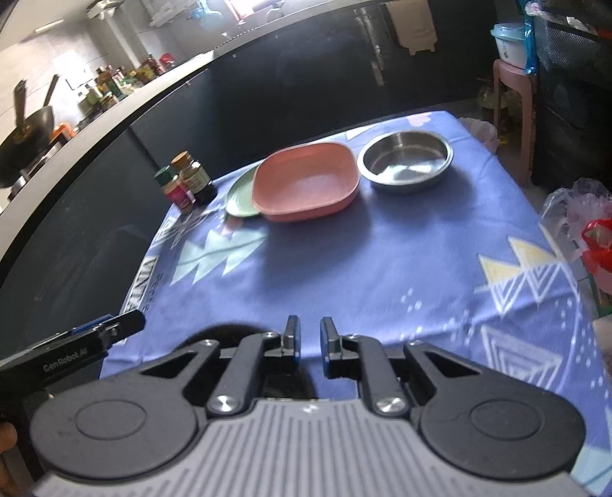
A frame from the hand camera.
### Which object lies further away from the lens, the black dish @ column 230, row 330 or the pink stool @ column 526, row 102?
The pink stool

### Which object lies further away from the lens, the surface at column 367, row 96 or the surface at column 145, row 126?
The surface at column 367, row 96

### Which object lies further away from the lens, the surface at column 443, row 30 or the surface at column 132, row 240?
The surface at column 443, row 30

### Which object lies further away from the lens, the surface at column 241, row 445 or the surface at column 225, row 163?
The surface at column 225, row 163

### What distance is there between the black dish @ column 230, row 330 and the pink stool @ column 526, row 102?
~1058 millimetres

### Give me the range from the camera to the surface at column 497, row 354.
~172 millimetres

